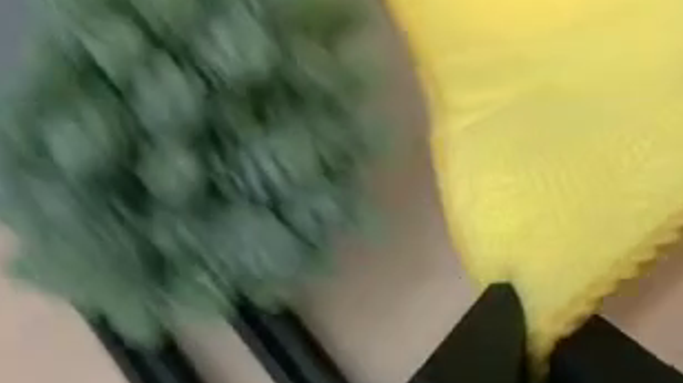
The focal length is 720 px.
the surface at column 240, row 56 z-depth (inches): 8.6
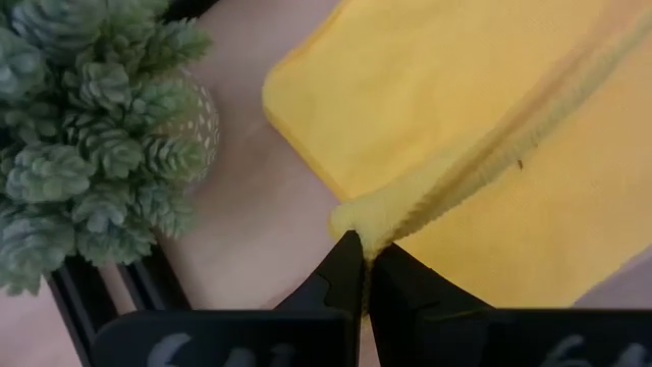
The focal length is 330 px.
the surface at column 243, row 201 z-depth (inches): 8.4
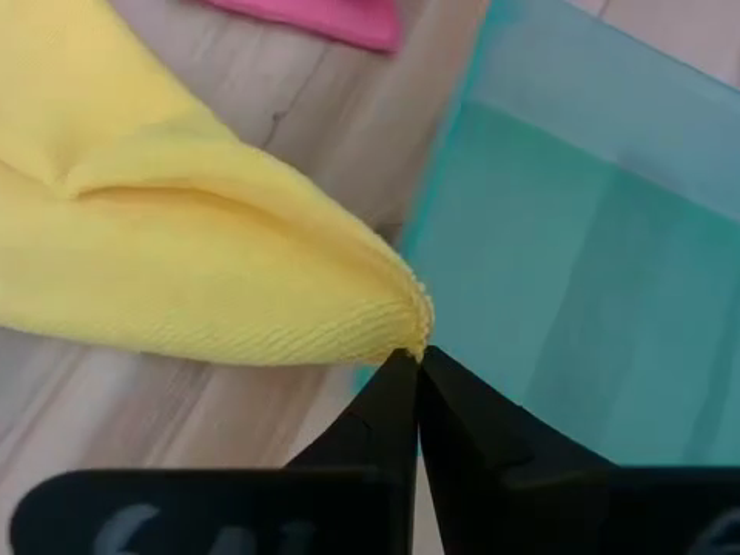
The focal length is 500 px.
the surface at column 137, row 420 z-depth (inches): 7.9
